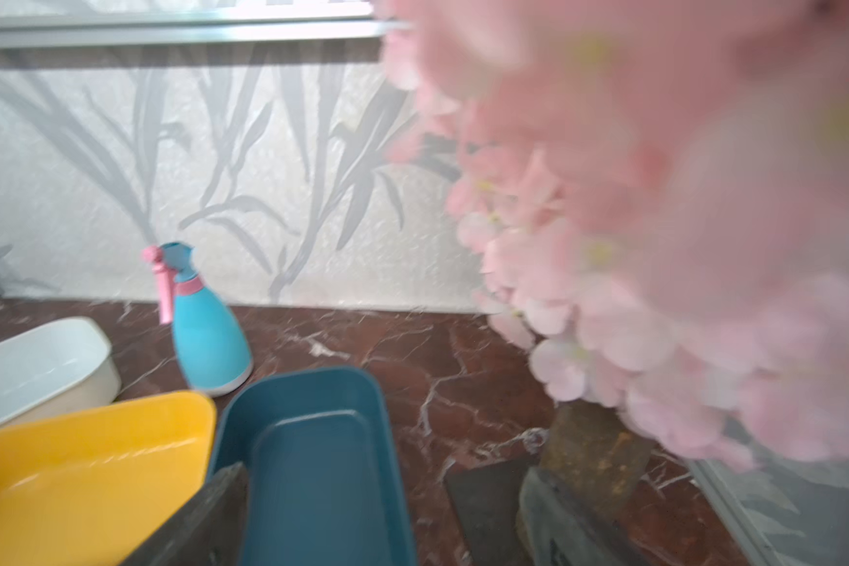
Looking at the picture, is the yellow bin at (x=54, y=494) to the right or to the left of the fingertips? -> Left.
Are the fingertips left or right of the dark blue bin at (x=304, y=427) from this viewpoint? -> Right.
